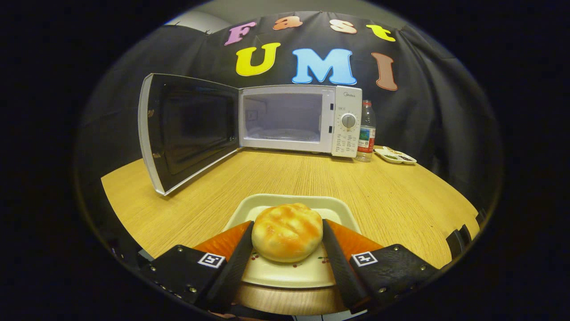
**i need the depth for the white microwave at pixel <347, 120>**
Around 36.8 centimetres

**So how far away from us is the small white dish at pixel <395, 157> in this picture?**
Around 45.7 centimetres

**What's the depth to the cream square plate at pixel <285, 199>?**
Around 20.2 centimetres

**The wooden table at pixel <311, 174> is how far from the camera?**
Around 32.9 centimetres

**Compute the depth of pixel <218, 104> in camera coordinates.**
Around 32.8 centimetres

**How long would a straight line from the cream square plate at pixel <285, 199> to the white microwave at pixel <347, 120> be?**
Around 31.1 centimetres

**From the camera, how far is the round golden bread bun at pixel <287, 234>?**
Around 10.1 centimetres

